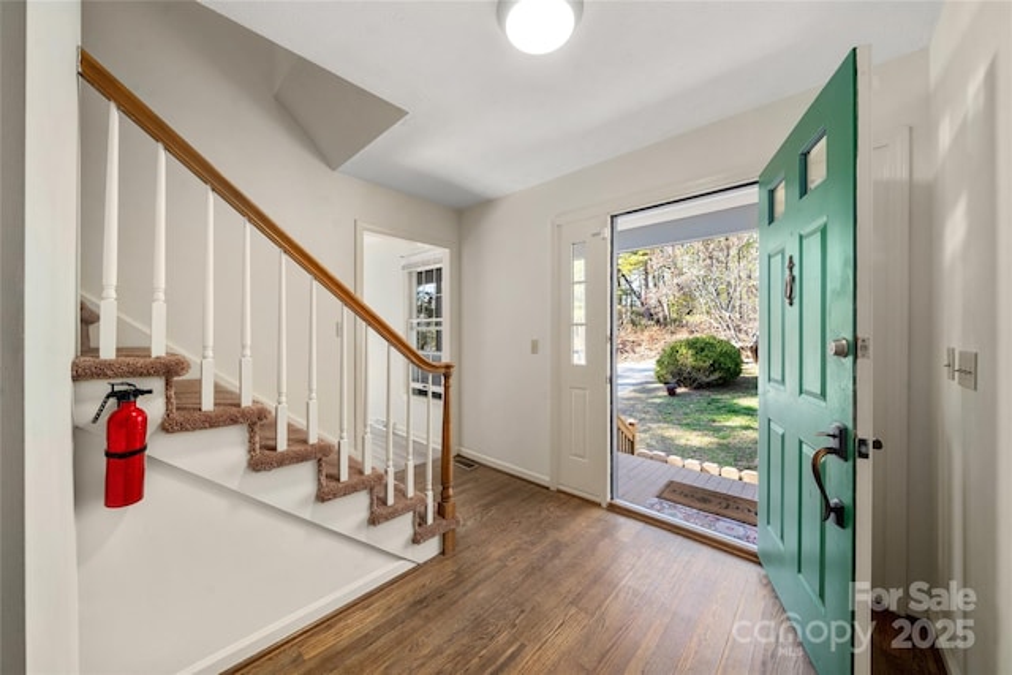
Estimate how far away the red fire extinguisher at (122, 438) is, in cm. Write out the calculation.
Opposite edges: (124, 382), (114, 508)
Physical size ≈ 36.7 cm
Apparent size = √((124 − 114)² + (508 − 382)²) = 126 px
Focal length ≈ 360 px
Depth = focal length × physical size / apparent size = 360 × 36.7 / 126 = 104.9 cm
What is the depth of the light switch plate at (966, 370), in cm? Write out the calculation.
Opposite edges: (966, 350), (966, 388)
Physical size ≈ 12.5 cm
Apparent size = 388 − 350 = 38 px
Depth = focal length × physical size / apparent size = 360 × 12.5 / 38 = 118.4 cm
